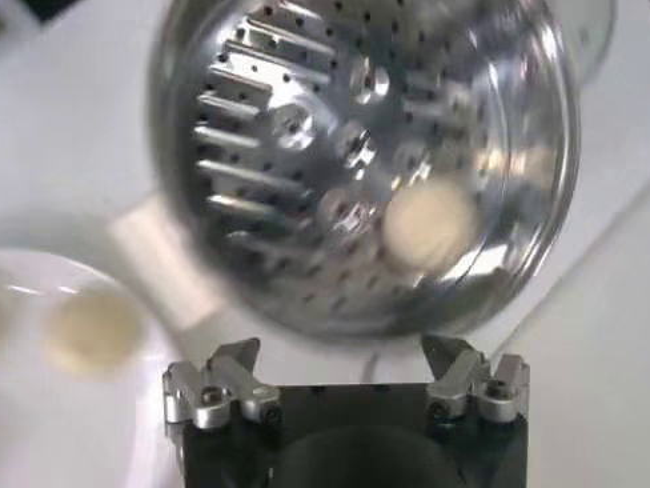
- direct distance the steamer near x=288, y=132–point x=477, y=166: 15.9 centimeters
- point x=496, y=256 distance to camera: 33.4 centimeters
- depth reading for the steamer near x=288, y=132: 33.9 centimeters
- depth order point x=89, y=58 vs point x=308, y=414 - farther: point x=89, y=58
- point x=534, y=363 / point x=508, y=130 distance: 32.8 centimeters
